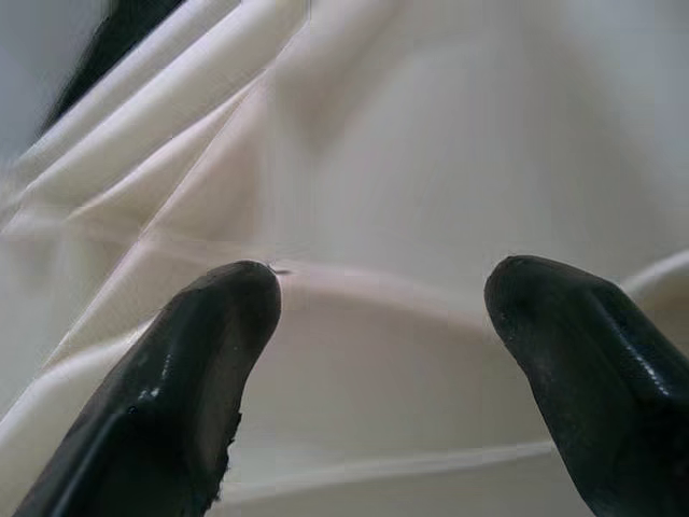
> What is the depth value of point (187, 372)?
Depth: 6.1 cm.
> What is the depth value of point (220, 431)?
Depth: 6.9 cm.
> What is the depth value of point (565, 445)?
Depth: 7.3 cm.
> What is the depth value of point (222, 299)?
Depth: 7.5 cm.
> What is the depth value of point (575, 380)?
Depth: 6.8 cm.
